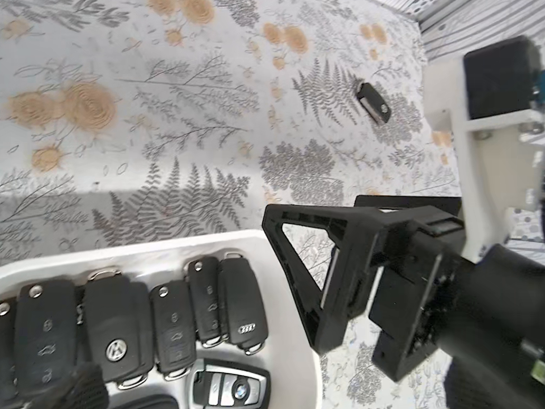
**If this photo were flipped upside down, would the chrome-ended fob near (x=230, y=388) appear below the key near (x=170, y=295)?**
no

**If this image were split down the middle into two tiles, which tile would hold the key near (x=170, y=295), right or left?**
left

